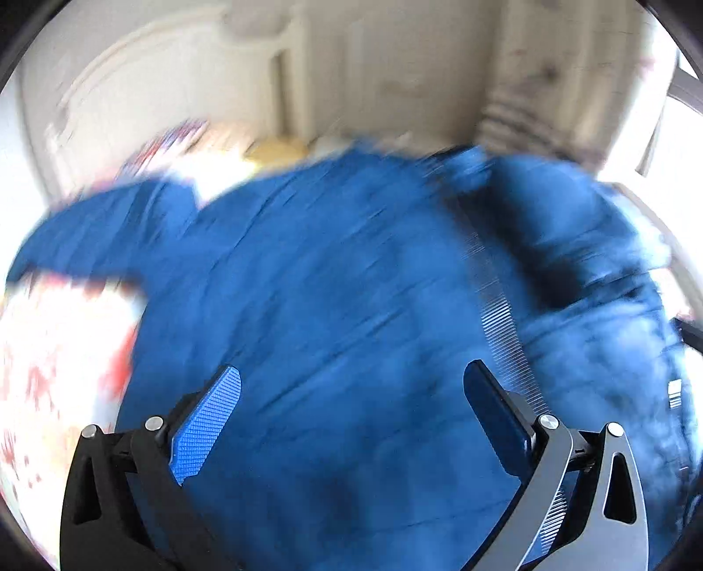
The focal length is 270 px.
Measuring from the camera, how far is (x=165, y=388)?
14.1 centimetres

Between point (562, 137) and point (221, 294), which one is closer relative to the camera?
point (221, 294)

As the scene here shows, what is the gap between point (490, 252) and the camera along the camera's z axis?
0.719 feet

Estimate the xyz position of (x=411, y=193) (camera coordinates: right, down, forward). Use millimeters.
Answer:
(65, -108, 286)

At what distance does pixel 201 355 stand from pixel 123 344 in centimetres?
10.5

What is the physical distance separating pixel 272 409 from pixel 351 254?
0.13 m

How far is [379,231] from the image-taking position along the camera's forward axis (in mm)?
241

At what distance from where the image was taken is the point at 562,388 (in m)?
0.13

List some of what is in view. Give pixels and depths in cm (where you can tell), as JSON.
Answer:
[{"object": "bed", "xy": [52, 351]}, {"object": "large blue jacket", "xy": [342, 307], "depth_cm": 18.5}]

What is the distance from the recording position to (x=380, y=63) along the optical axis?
716 millimetres

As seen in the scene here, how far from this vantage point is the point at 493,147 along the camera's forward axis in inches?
27.12

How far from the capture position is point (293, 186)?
303 millimetres

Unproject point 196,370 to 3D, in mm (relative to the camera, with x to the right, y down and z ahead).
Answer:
(-102, 52, 151)

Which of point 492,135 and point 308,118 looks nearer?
point 492,135

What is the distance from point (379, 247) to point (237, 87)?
973mm

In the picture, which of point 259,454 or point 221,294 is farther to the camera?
point 221,294

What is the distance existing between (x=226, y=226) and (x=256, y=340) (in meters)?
0.14

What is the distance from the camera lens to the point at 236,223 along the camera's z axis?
25.3 cm
